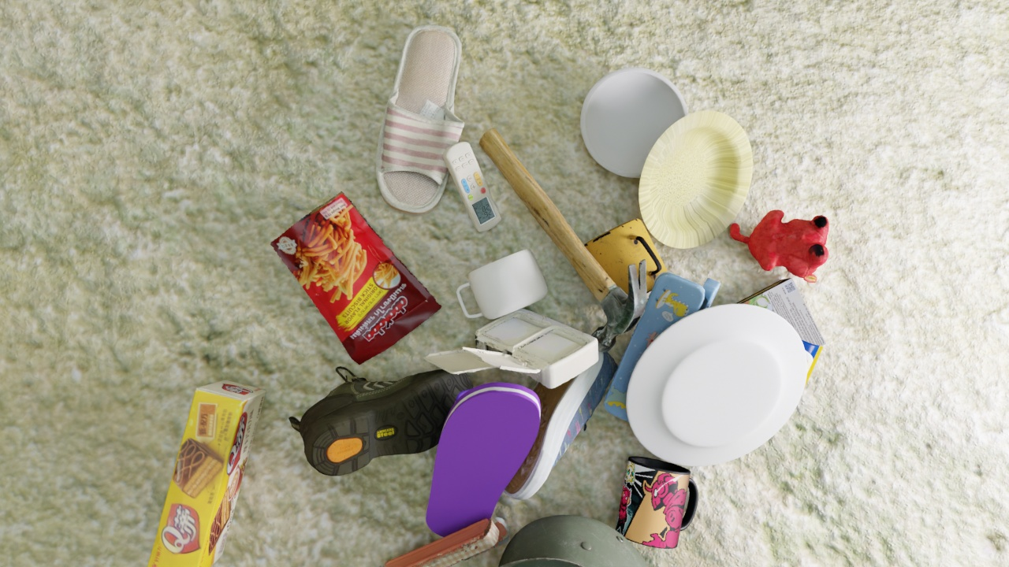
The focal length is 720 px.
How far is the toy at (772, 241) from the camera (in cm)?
98.9
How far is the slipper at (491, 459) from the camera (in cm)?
92.4
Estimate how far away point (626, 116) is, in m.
0.973
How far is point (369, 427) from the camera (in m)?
0.895
